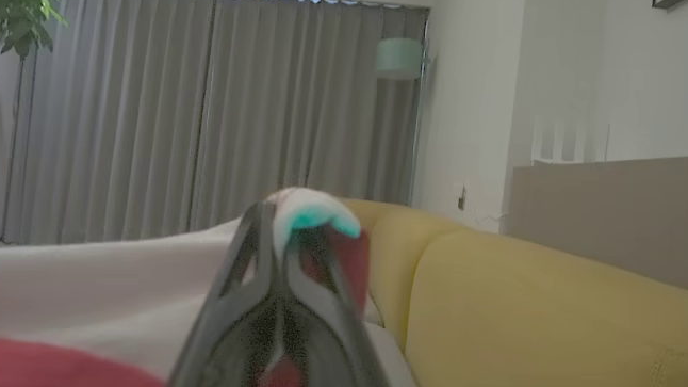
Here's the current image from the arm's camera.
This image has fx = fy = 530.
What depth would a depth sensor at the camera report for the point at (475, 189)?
2.23 m

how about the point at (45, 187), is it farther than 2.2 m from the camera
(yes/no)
Yes

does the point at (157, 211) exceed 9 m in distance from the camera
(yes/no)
No

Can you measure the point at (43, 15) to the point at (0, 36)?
0.29 m

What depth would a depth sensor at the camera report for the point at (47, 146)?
3.72 m

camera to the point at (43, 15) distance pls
3.06 m

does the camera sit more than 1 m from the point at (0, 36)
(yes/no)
Yes

